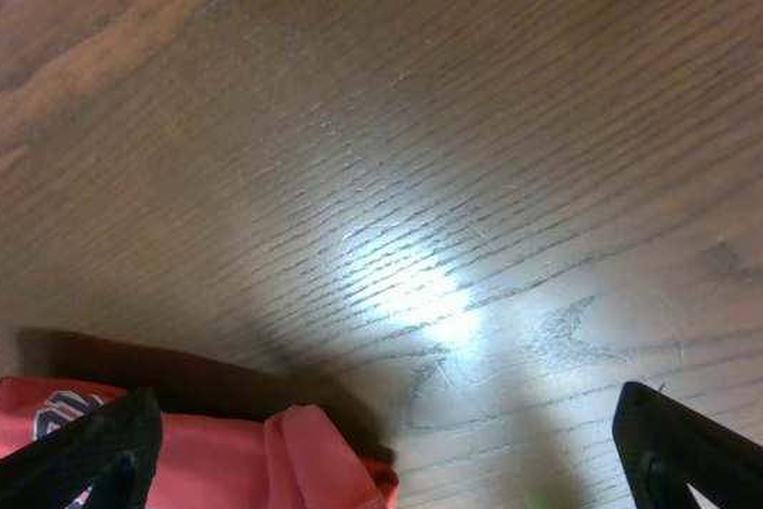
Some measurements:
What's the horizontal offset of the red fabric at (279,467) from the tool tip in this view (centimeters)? 5.0 centimeters to the left
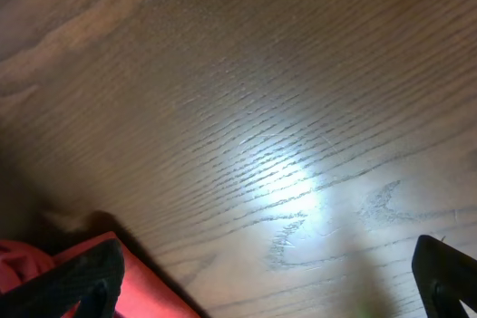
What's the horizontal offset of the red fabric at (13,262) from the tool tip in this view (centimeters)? 19.8 centimeters to the left
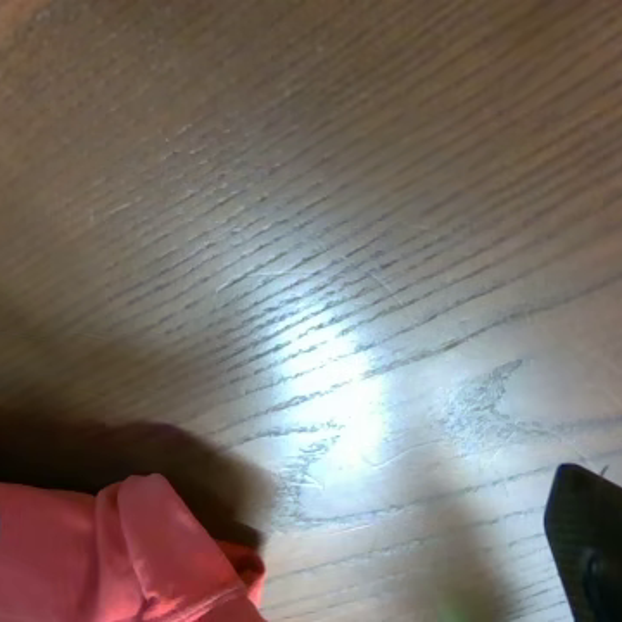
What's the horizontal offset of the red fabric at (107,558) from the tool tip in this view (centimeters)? 6.2 centimeters to the left
